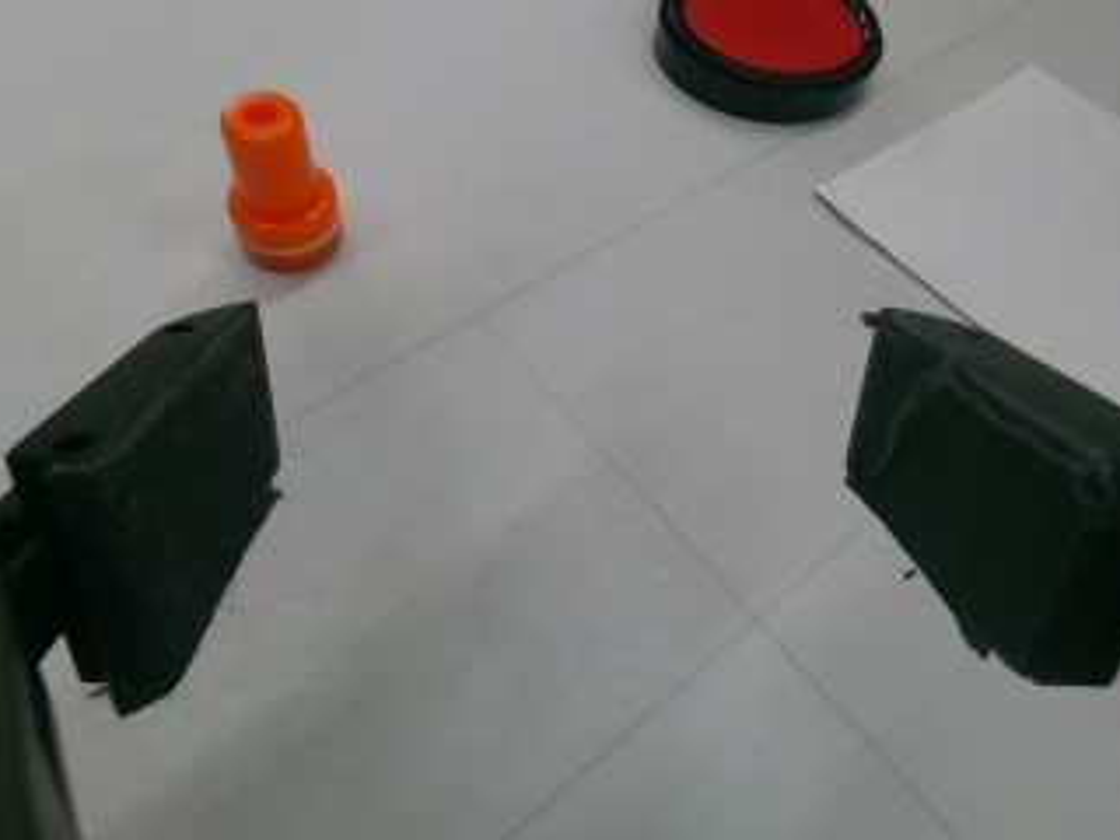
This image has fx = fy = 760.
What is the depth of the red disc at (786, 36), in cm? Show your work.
Physical size ≈ 5.1 cm
Endpoints: (698, 36), (862, 36)
Apparent size = 862 - 698 = 164 px
Distance from the camera = focal length * physical size / apparent size = 760 * 5.1 / 164 = 23.6 cm
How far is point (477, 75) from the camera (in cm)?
22.7
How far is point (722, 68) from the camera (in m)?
0.217
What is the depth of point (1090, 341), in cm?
18.8
